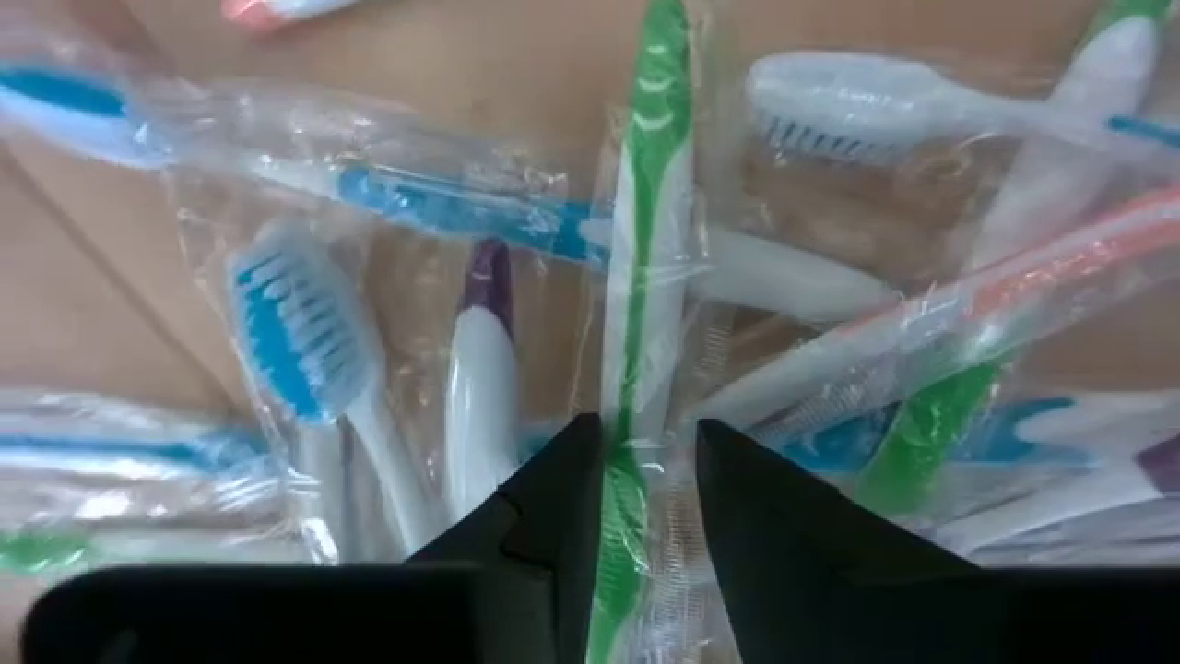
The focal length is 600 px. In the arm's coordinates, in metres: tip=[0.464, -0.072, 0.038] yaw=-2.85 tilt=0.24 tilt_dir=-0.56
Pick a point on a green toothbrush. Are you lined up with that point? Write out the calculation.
Green toothbrush: at (1051, 190)
Where the gripper would land: (650, 441)
Gap right in the picture ≈ 0.061 m
Gap up in the picture ≈ 0.044 m
Picture right, in the arm's axes = (cos(yaw), sin(yaw)) = (cos(-2.85), sin(-2.85)) = (-0.958, -0.287)
Picture up, in the arm's axes = (-sin(yaw), cos(yaw)) = (0.287, -0.958)
Move = gap right * picture right + gap up * picture up = 0.061 * (-0.958, -0.287) + 0.044 * (0.287, -0.958) = (-0.046, -0.060) m
New position = tip + move = (0.464, -0.072) + (-0.046, -0.060) = (0.418, -0.132) m
Distance to move = sqrt((-0.046)^2 + (-0.060)^2) = 0.076 m
Lined up (within 0.02 m)? 0.076 >= 0.02, so no
